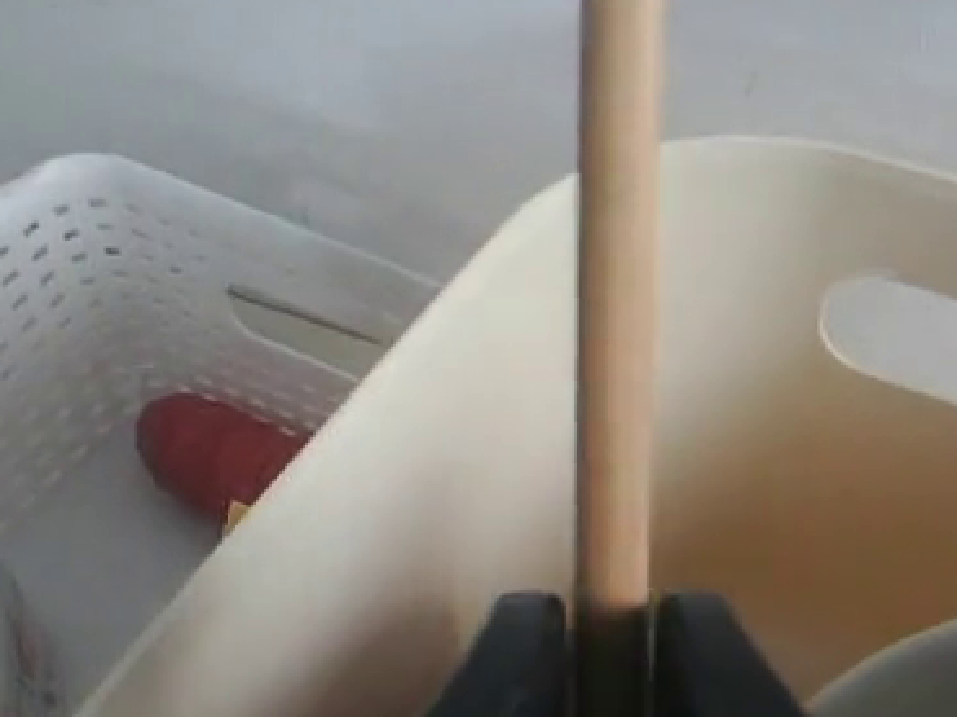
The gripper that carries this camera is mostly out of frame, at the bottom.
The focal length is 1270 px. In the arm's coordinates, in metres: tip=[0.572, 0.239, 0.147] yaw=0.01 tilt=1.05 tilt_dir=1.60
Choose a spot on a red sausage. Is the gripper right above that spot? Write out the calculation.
Red sausage: at (218, 454)
Spot straight below the gripper: (618, 687)
Gap right in the image ~ -0.104 m
Gap up in the image ~ 0.139 m
Image right, in the arm's axes = (cos(yaw), sin(yaw)) = (cos(0.01), sin(0.01)) = (1.000, 0.010)
Image up, in the arm's axes = (-sin(yaw), cos(yaw)) = (-0.010, 1.000)
Move = gap right * image right + gap up * image up = -0.104 * (1.000, 0.010) + 0.139 * (-0.010, 1.000) = (-0.105, 0.138) m
New position = tip + move = (0.572, 0.239) + (-0.105, 0.138) = (0.467, 0.377) m
Distance to move = sqrt((-0.105)**2 + 0.138**2) = 0.173 m
Lined up (within 0.02 m)? 0.173 >= 0.02, so no
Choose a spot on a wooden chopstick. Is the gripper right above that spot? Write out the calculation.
Wooden chopstick: at (624, 151)
Spot straight below the gripper: (618, 687)
Gap right in the image ~ 0.000 m
Gap up in the image ~ 0.021 m
Image right, in the arm's axes = (cos(yaw), sin(yaw)) = (cos(0.01), sin(0.01)) = (1.000, 0.010)
Image up, in the arm's axes = (-sin(yaw), cos(yaw)) = (-0.010, 1.000)
Move = gap right * image right + gap up * image up = 0.000 * (1.000, 0.010) + 0.021 * (-0.010, 1.000) = (0.000, 0.021) m
New position = tip + move = (0.572, 0.239) + (0.000, 0.021) = (0.572, 0.260) m
Distance to move = sqrt(0.000**2 + 0.021**2) = 0.021 m
Lined up (within 0.02 m)? 0.021 >= 0.02, so no
